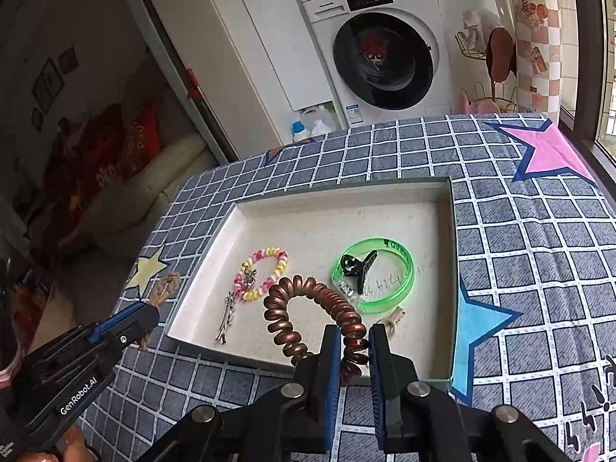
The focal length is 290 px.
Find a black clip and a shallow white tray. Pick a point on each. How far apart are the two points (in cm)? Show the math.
Black clip: pixel (353, 267), depth ≈ 26.4 cm
Shallow white tray: pixel (313, 225), depth ≈ 34.5 cm
Gap across the image ≈ 6.8 cm
Depth gap = 34.5 - 26.4 = 8.1 cm
Total distance = √(gap across the image² + depth gap²) = √(6.8² + 8.1²) = 10.6 cm
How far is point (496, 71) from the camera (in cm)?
86.6
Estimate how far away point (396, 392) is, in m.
0.07
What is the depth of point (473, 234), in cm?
27.3
